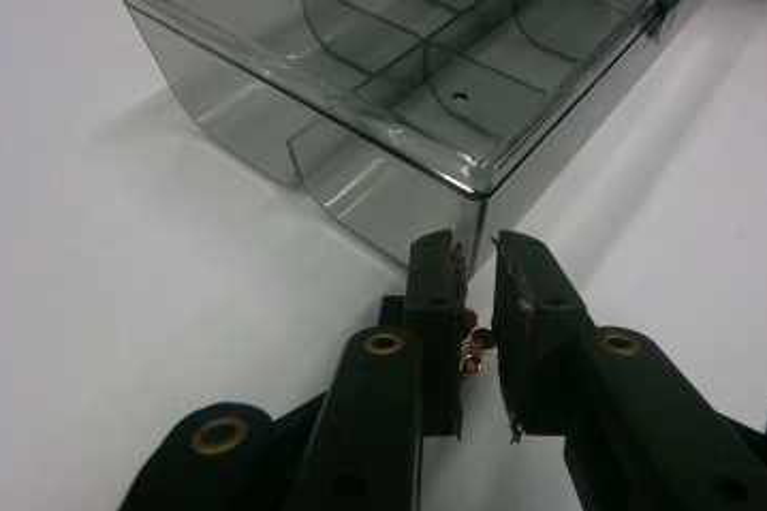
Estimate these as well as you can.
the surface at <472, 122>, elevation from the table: 0 millimetres
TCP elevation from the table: 17 millimetres
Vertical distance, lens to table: 114 millimetres
